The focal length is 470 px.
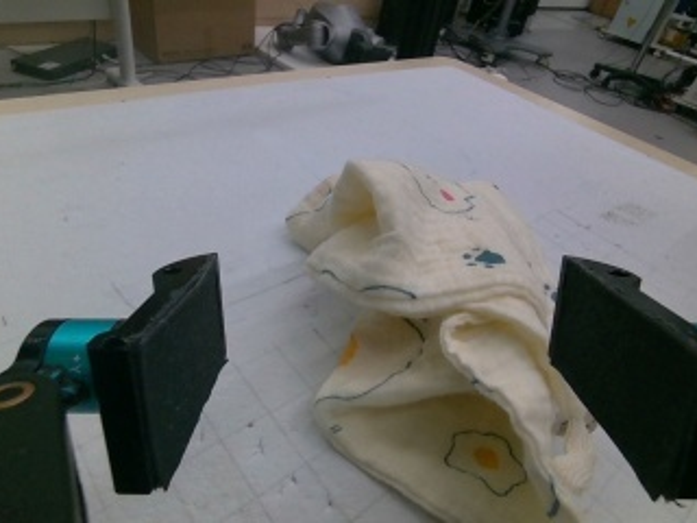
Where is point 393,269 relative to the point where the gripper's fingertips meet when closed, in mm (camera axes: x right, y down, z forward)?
(8, -5, 57)

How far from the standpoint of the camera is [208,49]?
2244 millimetres

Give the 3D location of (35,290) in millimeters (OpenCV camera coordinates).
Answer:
(-136, 13, 202)

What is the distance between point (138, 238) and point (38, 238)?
0.150 ft

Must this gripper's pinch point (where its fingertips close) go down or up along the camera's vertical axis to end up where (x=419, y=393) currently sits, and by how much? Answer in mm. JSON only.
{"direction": "down", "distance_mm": 40}

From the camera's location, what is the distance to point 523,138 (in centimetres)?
43.6

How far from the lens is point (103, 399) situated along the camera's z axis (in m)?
0.065

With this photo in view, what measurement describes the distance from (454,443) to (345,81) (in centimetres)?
38.8

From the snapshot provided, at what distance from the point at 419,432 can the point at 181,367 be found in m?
0.124

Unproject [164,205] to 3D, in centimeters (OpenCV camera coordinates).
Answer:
(-10.4, -3.1, 26.4)

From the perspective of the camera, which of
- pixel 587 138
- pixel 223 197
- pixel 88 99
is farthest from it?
pixel 587 138

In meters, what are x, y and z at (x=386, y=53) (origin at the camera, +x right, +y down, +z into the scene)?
(0.182, -1.000, 2.269)

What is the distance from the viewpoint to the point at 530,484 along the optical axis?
0.171 m

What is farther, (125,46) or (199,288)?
(125,46)

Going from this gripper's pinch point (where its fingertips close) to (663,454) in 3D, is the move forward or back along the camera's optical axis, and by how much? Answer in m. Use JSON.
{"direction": "back", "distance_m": 0.044}

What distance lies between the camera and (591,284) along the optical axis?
0.090 metres

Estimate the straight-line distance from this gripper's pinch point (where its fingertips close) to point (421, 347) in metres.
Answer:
0.073

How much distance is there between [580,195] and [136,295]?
322mm

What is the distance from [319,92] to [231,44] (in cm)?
215.0

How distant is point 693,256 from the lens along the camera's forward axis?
0.322 metres

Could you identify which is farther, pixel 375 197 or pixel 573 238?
pixel 573 238

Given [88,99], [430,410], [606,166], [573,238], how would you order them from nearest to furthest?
[430,410], [573,238], [88,99], [606,166]

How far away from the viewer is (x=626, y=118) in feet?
8.478

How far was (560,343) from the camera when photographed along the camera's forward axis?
0.099 meters

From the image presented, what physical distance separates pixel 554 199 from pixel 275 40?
7.986 ft

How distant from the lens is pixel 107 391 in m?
0.065

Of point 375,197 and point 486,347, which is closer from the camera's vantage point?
point 486,347
